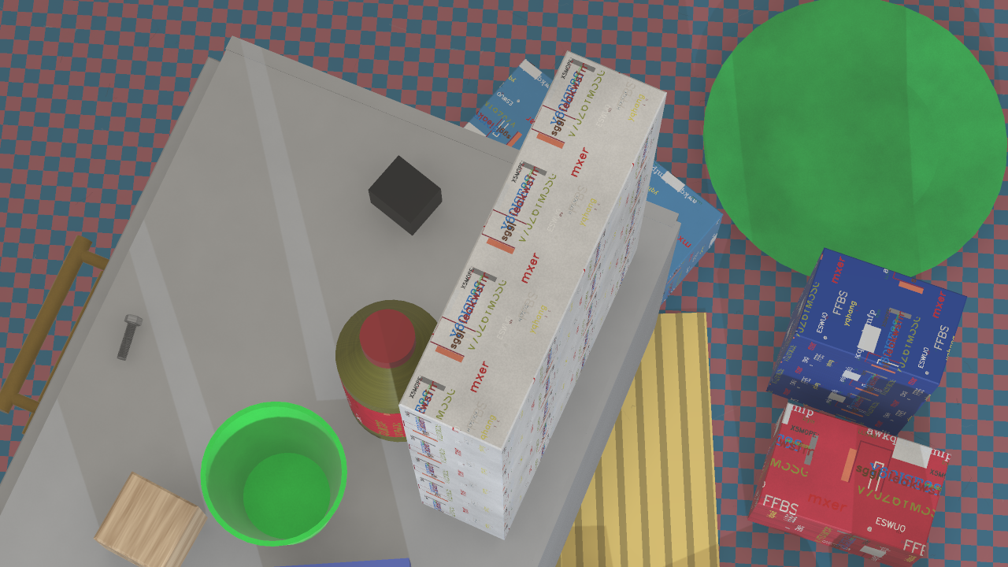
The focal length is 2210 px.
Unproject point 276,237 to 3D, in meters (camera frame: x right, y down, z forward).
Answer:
(-0.139, -0.028, 1.349)

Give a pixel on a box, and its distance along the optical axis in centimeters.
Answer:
[532, 295], 105.1 centimeters

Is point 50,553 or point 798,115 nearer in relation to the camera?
point 50,553

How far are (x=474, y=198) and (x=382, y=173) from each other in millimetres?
62

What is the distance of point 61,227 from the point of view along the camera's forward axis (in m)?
1.624

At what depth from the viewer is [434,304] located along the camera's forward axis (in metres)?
1.337

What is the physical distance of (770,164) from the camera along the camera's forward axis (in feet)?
5.350

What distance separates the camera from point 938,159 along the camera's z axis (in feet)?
5.351

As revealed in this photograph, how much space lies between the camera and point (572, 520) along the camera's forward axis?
5.046 feet

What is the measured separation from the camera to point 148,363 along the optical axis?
4.359 ft

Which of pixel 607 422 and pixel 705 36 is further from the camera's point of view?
pixel 705 36

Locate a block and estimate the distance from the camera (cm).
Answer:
(405, 195), 132.8 cm

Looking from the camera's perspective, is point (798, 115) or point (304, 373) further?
point (798, 115)

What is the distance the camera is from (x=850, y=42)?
5.414 ft

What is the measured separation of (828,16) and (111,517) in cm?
69.4

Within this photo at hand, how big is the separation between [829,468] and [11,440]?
0.581 meters

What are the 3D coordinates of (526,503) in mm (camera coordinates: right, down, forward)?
(13, 130, 1305)

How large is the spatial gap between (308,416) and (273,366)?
93 mm

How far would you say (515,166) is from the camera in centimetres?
106.9
